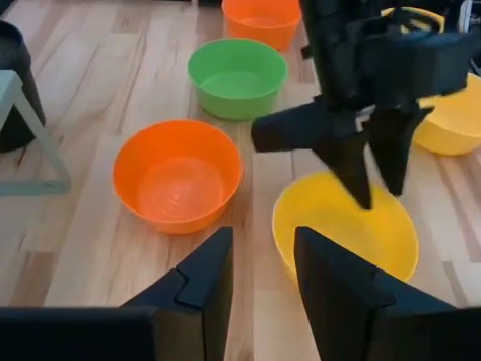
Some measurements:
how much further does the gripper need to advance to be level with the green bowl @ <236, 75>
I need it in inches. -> 15.0 inches
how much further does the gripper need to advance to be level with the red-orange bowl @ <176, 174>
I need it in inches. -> 9.6 inches
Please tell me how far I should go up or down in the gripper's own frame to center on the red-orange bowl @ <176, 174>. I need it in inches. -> 2.1 inches down
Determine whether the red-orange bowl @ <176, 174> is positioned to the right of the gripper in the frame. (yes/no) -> no
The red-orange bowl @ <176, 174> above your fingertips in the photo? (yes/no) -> yes
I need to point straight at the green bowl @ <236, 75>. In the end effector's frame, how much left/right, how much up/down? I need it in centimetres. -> 1.1 centimetres left, 4.4 centimetres up
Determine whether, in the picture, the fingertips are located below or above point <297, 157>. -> below
